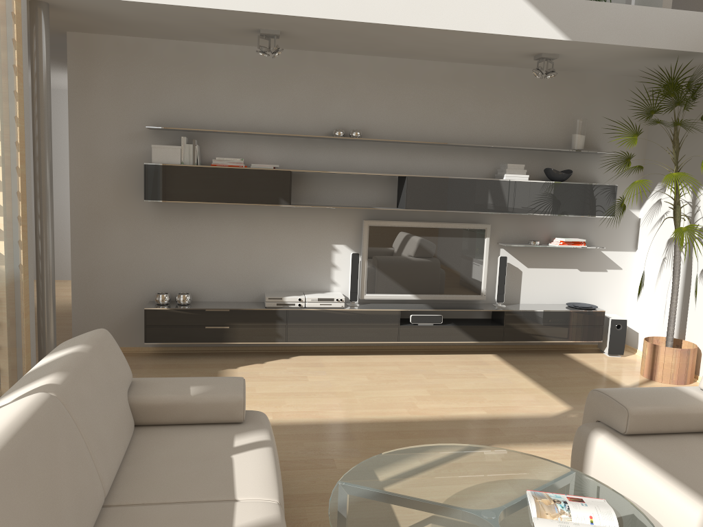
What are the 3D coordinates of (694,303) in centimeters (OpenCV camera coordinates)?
(300, 35, 533)

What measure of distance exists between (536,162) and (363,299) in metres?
2.11

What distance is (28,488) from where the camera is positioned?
1.61 m

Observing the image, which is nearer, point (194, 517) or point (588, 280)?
point (194, 517)

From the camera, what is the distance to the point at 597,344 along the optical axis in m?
6.20

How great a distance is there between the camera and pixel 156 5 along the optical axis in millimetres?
4112

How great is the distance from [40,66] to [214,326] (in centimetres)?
236

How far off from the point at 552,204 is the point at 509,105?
1.02 m

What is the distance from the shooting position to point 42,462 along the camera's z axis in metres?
1.74

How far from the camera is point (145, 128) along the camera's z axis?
5.18m

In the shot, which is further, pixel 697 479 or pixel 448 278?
pixel 448 278

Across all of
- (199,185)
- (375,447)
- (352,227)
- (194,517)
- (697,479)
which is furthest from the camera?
(352,227)

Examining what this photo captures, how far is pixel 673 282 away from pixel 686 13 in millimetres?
2162

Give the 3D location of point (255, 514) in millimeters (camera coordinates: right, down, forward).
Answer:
(-332, 867, 2097)

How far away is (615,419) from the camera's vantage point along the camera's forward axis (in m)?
2.96

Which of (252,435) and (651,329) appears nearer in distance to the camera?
(252,435)

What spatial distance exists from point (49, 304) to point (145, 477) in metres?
2.55

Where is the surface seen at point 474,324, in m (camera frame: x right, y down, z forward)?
(1.15, 0.57, 5.69)

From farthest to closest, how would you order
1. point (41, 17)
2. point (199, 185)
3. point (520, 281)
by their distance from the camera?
1. point (520, 281)
2. point (199, 185)
3. point (41, 17)

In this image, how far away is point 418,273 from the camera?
18.6ft

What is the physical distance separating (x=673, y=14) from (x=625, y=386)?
2961 millimetres

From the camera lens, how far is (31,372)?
2330 mm

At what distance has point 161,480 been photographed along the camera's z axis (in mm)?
2294
